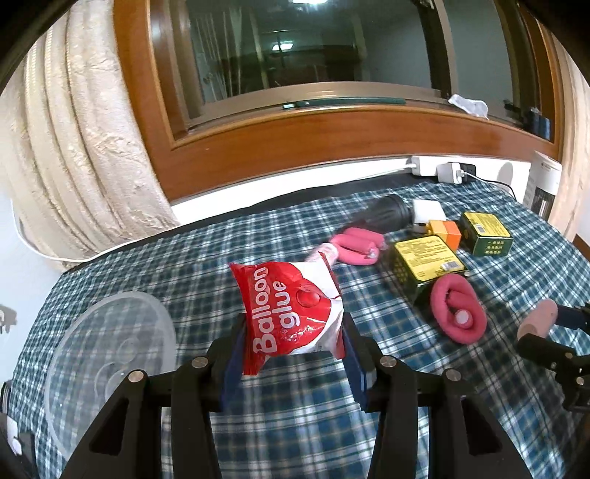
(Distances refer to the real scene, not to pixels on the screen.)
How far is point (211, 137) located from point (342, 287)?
0.336 meters

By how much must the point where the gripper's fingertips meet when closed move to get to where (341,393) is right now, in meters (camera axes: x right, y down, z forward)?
(0.034, 0.067, 0.018)

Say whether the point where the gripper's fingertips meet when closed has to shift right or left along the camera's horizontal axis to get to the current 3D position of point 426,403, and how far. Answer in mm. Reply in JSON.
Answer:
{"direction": "right", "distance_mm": 49}

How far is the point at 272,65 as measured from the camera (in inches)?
15.14

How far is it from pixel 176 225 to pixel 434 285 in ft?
1.548

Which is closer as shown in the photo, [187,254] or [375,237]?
[375,237]

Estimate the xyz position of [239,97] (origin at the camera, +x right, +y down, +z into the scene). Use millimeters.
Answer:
(-130, -367, 407)

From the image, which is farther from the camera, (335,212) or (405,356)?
(335,212)

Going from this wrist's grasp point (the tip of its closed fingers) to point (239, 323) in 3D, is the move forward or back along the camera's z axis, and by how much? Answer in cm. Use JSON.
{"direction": "back", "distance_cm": 2.4}

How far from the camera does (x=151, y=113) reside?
28.3 cm

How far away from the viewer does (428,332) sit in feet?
0.568

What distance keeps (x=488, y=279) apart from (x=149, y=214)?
0.578 meters

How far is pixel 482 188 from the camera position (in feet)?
1.265

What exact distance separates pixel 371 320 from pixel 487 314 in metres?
0.129

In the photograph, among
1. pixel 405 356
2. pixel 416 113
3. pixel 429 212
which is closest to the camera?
pixel 405 356

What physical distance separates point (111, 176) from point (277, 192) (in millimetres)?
341

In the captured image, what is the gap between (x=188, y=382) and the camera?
0.065 metres

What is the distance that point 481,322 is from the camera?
0.139m

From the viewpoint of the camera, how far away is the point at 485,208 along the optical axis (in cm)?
31.0

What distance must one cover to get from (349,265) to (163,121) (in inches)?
15.62

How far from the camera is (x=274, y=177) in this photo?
0.419 meters

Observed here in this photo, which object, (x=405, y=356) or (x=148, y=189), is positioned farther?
(x=148, y=189)

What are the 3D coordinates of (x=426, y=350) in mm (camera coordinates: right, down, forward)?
(110, 78, 159)

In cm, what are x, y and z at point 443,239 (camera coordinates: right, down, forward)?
(17.9, -2.4, 23.5)

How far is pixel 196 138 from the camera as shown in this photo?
0.338m

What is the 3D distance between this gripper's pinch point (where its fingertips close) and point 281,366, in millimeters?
71

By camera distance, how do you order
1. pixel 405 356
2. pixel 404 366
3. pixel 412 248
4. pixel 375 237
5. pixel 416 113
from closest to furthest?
pixel 404 366
pixel 405 356
pixel 412 248
pixel 375 237
pixel 416 113
